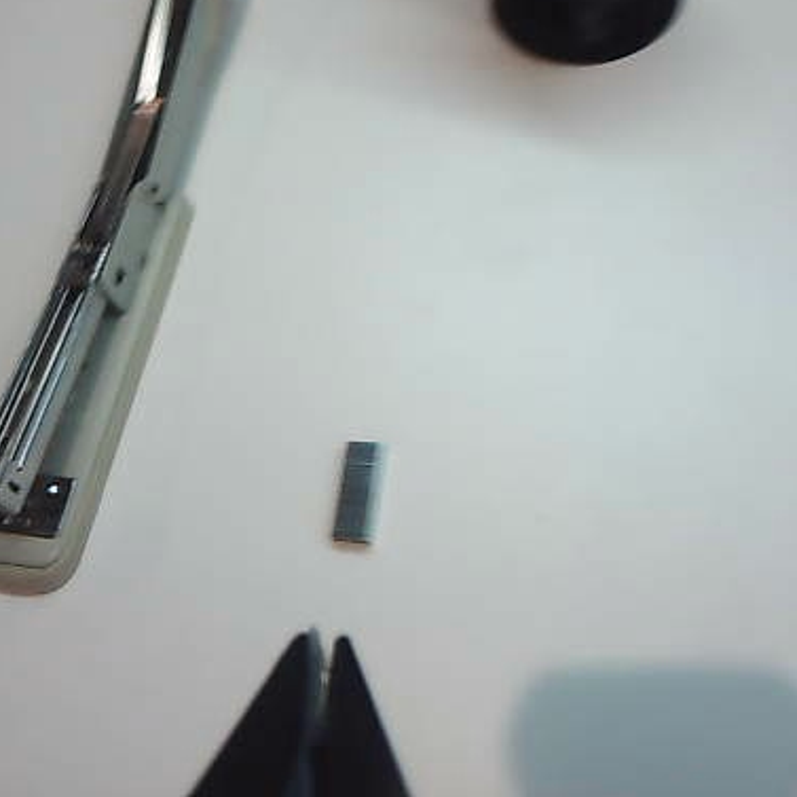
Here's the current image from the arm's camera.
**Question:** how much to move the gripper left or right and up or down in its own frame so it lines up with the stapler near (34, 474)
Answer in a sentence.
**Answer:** To center the stapler near (34, 474) on the tool axis, the gripper moves 0.120m to the left and 0.139m down.

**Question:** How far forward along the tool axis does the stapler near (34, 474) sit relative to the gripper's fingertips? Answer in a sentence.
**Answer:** The axial distance from the jaws to the stapler near (34, 474) is 0.176m.

